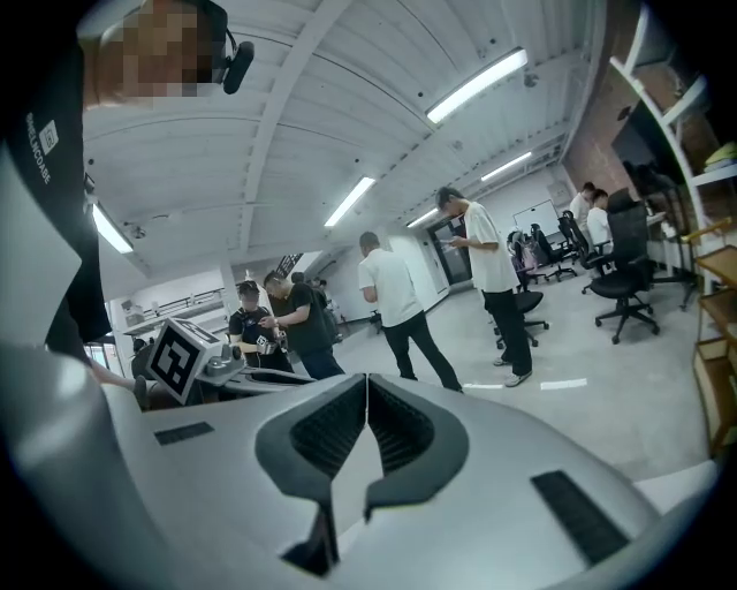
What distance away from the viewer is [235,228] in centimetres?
238.3

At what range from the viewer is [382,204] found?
3712mm

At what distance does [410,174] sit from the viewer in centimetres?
288.4

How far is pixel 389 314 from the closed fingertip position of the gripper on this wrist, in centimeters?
124.9

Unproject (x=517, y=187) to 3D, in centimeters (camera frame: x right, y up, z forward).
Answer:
(388.9, 268.6, 336.8)

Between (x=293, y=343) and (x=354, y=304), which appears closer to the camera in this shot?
(x=293, y=343)

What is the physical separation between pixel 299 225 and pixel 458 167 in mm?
3530

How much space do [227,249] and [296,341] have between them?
9.018 ft

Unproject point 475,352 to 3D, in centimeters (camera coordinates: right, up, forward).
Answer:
(125.6, -75.0, 183.4)

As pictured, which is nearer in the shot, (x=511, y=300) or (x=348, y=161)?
(x=511, y=300)

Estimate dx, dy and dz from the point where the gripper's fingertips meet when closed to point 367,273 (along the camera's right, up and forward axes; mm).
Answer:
(-7, 175, 1241)

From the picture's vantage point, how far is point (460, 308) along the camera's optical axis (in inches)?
151.37

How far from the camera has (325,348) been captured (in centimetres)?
149.5

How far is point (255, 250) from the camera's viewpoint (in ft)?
10.44

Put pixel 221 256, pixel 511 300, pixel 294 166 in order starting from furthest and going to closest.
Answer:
pixel 221 256
pixel 294 166
pixel 511 300

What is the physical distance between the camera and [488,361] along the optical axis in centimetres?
154.0

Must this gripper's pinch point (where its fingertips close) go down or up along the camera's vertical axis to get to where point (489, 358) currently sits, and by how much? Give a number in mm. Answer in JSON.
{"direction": "down", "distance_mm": 684}

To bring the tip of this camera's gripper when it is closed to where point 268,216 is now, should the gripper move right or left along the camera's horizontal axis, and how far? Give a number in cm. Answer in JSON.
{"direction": "left", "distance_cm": 166.9}

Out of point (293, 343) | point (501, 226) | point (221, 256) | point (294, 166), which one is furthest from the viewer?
point (501, 226)

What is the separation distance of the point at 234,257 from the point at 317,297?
2606 millimetres

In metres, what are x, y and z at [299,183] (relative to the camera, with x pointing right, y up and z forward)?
(-0.994, 1.503, 2.168)

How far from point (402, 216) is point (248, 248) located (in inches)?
157.05

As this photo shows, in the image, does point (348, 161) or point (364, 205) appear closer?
point (348, 161)

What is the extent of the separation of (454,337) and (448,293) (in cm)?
353.4

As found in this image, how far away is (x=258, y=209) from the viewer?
7.417ft

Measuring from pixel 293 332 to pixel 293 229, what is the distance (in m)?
2.58

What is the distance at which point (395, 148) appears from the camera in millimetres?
2106
